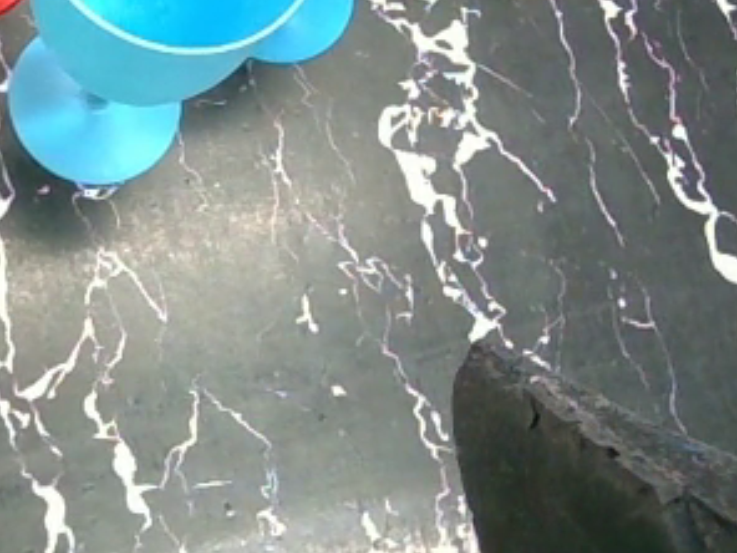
Estimate the camera's range to the spot at pixel x=708, y=349. -> 21 in.
Which has the larger depth value, the spot at pixel x=173, y=205 or the spot at pixel x=571, y=457? -> The spot at pixel x=173, y=205.
Estimate how far from the lens the spot at pixel x=33, y=372 is. -> 17 in.
Can you estimate how far the spot at pixel x=668, y=342 is from the spot at pixel x=571, y=457? -> 17 in.
Camera-to-spot at pixel x=666, y=237 range? -> 22 in.
